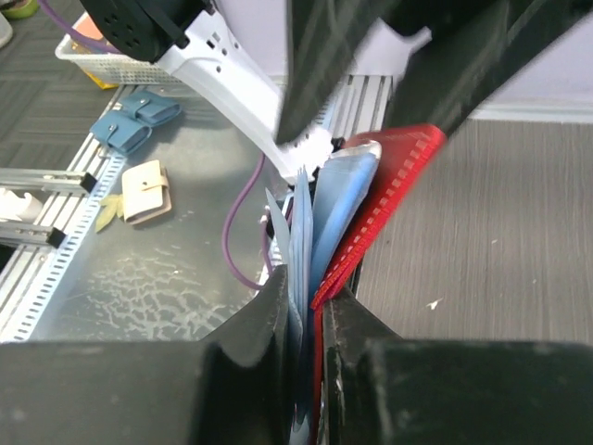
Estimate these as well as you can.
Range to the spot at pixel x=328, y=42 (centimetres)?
11.8 centimetres
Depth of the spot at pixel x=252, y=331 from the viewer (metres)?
0.086 metres
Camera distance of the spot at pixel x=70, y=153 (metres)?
2.124 metres
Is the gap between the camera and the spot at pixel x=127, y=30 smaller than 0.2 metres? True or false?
false
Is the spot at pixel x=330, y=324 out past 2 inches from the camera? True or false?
true
